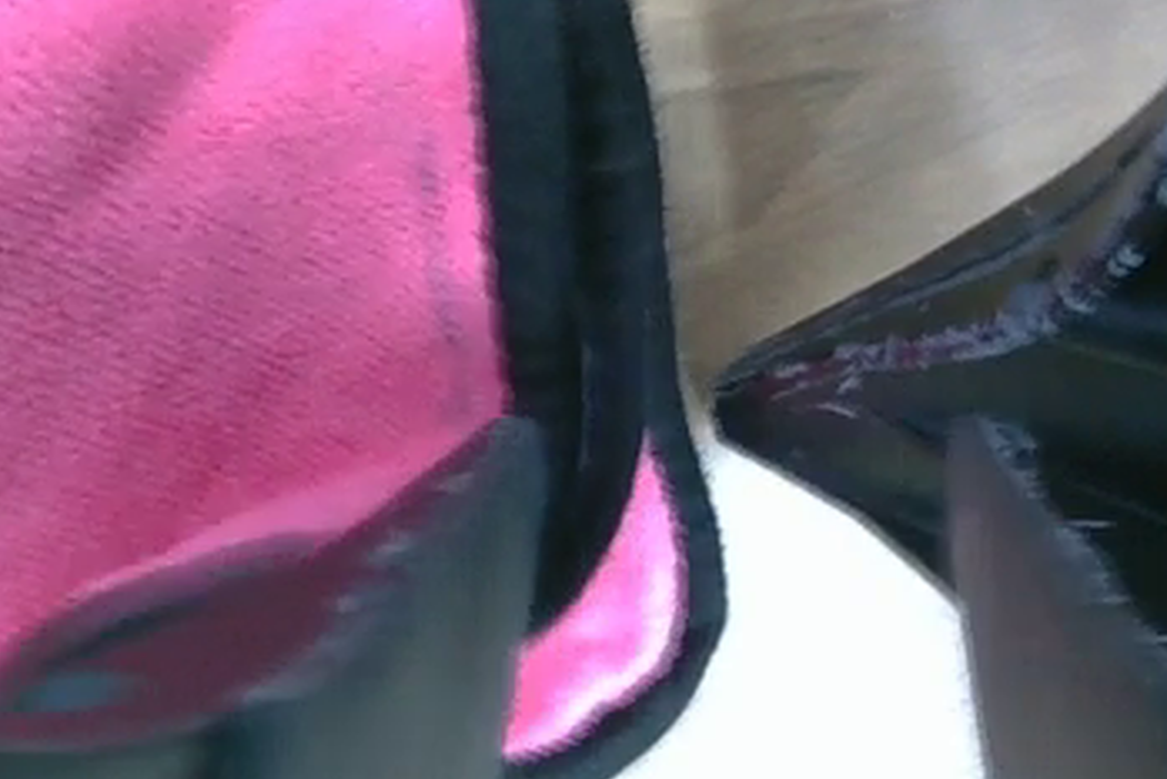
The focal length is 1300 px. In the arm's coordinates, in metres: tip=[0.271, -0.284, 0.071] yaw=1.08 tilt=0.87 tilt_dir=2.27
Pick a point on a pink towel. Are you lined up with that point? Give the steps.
Pink towel: pixel (135, 202)
Going straight down, the gripper lands at: (630, 379)
Gap right in the picture ~ -0.062 m
Gap up in the picture ~ 0.026 m
Picture right, in the arm's axes = (cos(yaw), sin(yaw)) = (cos(1.08), sin(1.08)) = (0.471, 0.882)
Picture up, in the arm's axes = (-sin(yaw), cos(yaw)) = (-0.882, 0.471)
Move = gap right * picture right + gap up * picture up = -0.062 * (0.471, 0.882) + 0.026 * (-0.882, 0.471) = (-0.052, -0.042) m
New position = tip + move = (0.271, -0.284) + (-0.052, -0.042) = (0.219, -0.326) m
Length of the move = sqrt((-0.052)**2 + (-0.042)**2) = 0.067 m
Lined up (within 0.02 m)? 0.067 >= 0.02, so no
